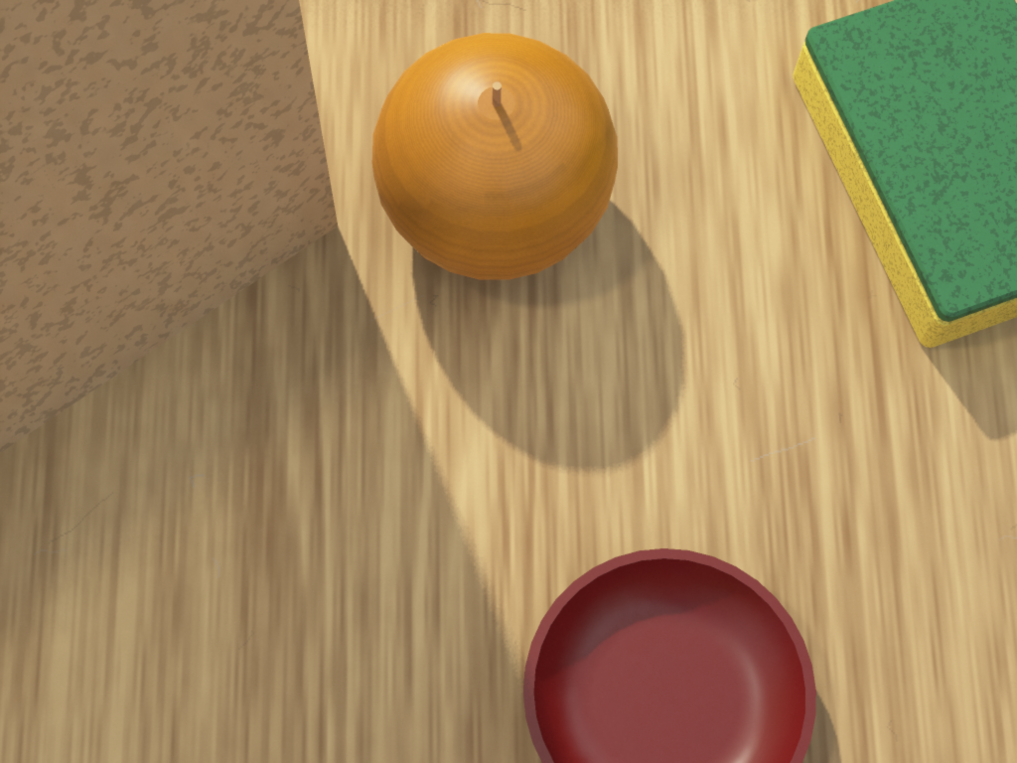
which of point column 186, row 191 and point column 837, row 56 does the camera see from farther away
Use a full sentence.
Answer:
When point column 186, row 191 and point column 837, row 56 are compared by camera distance, the farther is point column 837, row 56.
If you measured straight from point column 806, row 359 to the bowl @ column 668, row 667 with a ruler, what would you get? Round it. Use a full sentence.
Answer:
Point column 806, row 359 and the bowl @ column 668, row 667 are 0.11 meters apart.
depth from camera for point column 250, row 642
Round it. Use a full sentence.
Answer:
In this image, the depth of point column 250, row 642 is roughly 0.52 meters.
